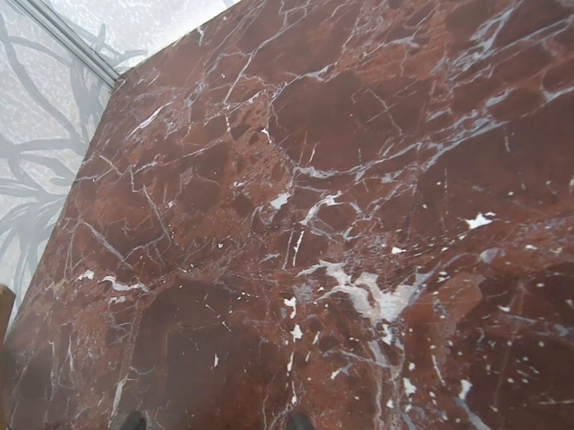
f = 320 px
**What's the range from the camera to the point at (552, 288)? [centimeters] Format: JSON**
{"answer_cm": 21.7}

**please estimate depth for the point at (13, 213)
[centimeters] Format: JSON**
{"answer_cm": 59.3}

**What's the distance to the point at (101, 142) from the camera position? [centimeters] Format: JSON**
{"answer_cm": 64.1}

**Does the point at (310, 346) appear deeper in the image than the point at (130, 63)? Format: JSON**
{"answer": false}

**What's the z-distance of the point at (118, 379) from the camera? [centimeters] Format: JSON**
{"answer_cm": 33.1}

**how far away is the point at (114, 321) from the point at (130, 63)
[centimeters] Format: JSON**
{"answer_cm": 64.2}

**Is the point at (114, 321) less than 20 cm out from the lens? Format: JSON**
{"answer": false}

